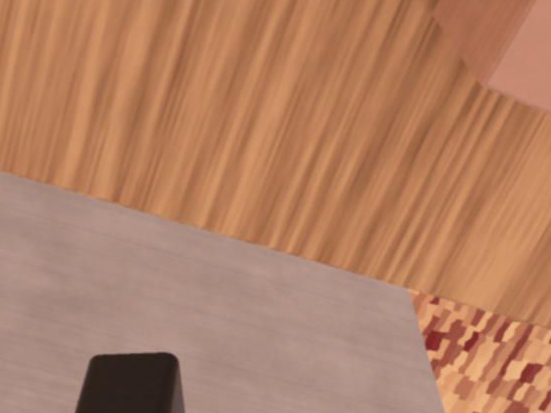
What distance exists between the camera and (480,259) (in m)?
0.23

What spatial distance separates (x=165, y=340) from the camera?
71.8 centimetres

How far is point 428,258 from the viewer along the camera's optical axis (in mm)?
227

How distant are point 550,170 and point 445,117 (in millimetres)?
32

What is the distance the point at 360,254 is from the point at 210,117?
0.186 ft

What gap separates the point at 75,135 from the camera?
206 mm

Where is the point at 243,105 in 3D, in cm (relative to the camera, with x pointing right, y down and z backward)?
(-0.8, -2.5, -20.4)

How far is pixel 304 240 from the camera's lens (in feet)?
0.73

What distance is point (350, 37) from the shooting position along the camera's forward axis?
0.20m

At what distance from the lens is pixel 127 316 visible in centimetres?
72.8

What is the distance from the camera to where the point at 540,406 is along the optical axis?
1.53 metres

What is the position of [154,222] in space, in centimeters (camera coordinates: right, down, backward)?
(-12.7, 1.7, -87.4)

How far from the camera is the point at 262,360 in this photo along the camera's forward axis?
0.74 metres

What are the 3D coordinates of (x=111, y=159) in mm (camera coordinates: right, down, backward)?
(-41, -12, -210)
